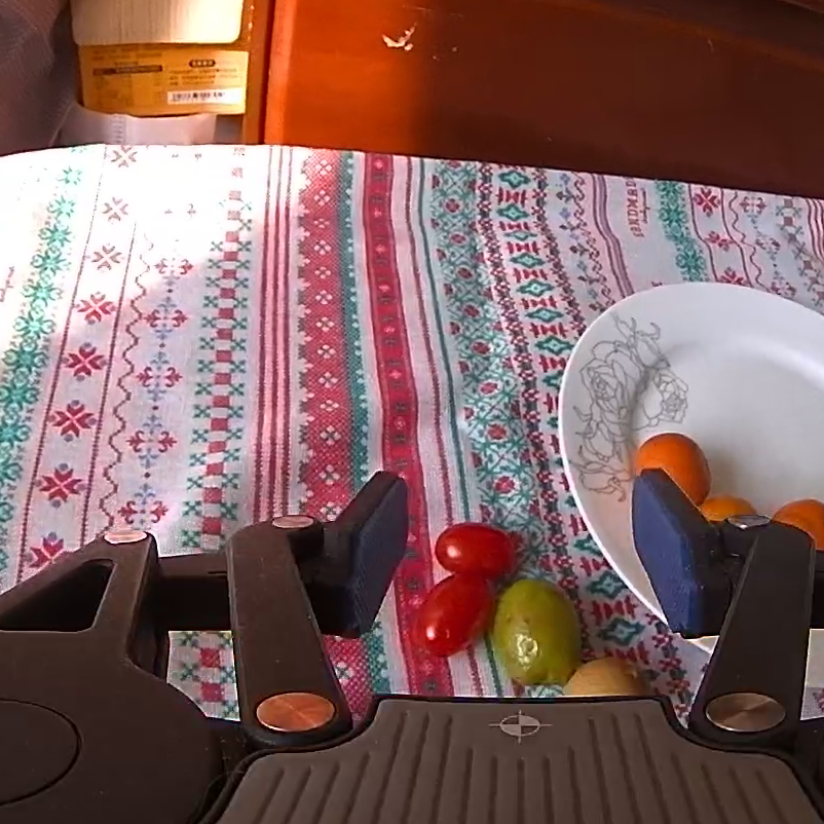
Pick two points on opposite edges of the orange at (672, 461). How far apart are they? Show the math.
True size ≈ 2.9 cm
Opposite edges: (640, 444), (709, 480)
Size in pixels = sqrt((709 - 640)^2 + (480 - 444)^2) = 78 px
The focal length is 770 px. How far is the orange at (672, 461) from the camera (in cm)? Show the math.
Depth = focal length * true size / size in pixels = 770 * 2.9 / 78 = 28.6 cm
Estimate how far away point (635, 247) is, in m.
0.392
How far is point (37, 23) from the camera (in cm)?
40.1
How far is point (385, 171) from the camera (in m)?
0.363
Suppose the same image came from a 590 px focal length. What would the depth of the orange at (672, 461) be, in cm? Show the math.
Depth = focal length * true size / size in pixels = 590 * 2.9 / 78 = 21.9 cm
